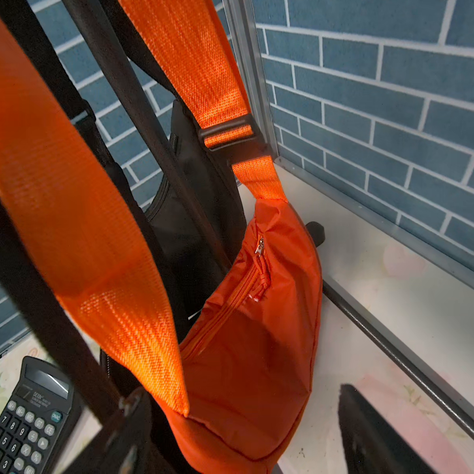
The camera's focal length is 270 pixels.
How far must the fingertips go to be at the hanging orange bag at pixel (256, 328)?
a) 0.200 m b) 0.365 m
a
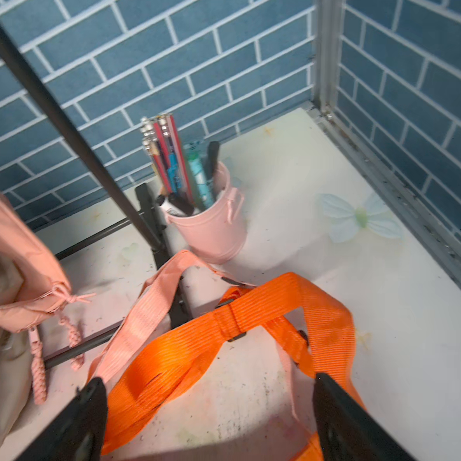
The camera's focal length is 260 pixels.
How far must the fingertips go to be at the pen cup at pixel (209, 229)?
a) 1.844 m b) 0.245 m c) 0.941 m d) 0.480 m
b
